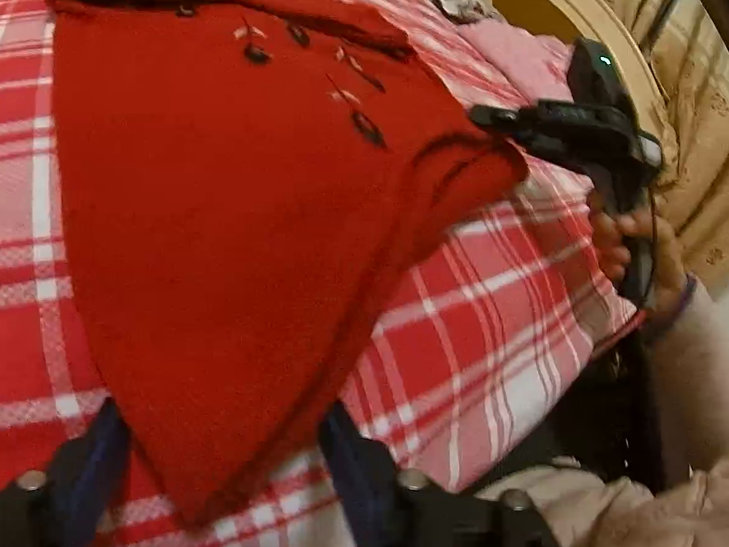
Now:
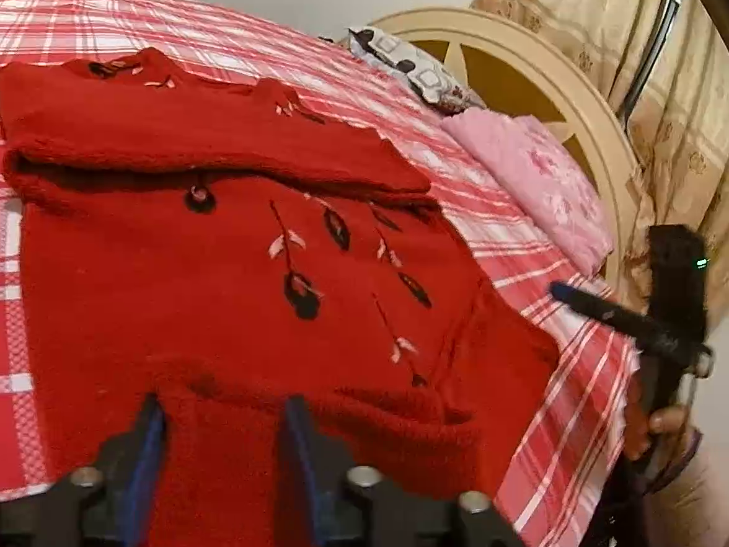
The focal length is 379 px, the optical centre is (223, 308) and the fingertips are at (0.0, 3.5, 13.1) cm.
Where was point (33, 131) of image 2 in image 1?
out of view
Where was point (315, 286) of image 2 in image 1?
[268, 52]
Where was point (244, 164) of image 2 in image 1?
out of view
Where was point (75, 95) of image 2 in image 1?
out of view
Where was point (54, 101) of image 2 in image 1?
out of view
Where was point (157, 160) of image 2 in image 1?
out of view
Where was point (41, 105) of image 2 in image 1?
out of view
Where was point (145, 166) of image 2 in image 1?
out of view
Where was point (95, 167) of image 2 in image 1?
out of view
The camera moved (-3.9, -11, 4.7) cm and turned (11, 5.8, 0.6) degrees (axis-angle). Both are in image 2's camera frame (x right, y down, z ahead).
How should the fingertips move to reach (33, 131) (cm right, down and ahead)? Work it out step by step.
In image 1: out of view, so can't triangulate
Depth by eye ≈ 15.7 cm
Right of the camera ≈ -9.4 cm
Down from the camera ≈ -8.8 cm
Offset = (right, down, depth) - fingertips = (-9.4, -8.8, 15.7) - (0.0, 3.5, 13.1) = (-9.4, -12.3, 2.6) cm
Is that point where the fingertips would close? no
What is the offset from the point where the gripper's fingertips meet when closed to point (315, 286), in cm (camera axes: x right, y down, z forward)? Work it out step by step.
In image 1: (268, 52)
Lens distortion: too large to triangulate
Depth by eye ≈ 18.4 cm
Right of the camera = (x - centre x) × depth / focal length = (315 - 223) × 18.4 / 379 = 4.5 cm
Down from the camera = (y - centre y) × depth / focal length = (286 - 308) × 18.4 / 379 = -1.1 cm
Offset = (right, down, depth) - fingertips = (4.5, -1.1, 18.4) - (0.0, 3.5, 13.1) = (4.5, -4.6, 5.3) cm
Is that point where the fingertips would close? no
